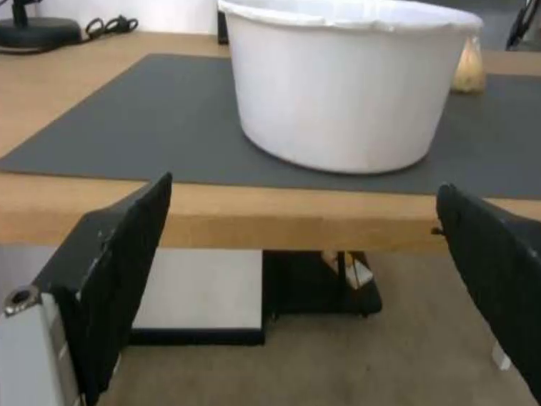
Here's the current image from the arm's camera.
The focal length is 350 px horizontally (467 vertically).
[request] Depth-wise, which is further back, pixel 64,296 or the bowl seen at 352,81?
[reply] The bowl seen at 352,81.
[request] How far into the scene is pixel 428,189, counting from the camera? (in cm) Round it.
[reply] Roughly 29 cm.
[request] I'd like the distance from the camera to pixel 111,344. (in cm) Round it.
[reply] Roughly 9 cm.
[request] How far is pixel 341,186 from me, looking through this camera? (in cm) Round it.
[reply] Roughly 29 cm.
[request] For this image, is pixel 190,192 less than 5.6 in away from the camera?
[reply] No.
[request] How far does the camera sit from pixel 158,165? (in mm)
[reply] Roughly 302 mm.
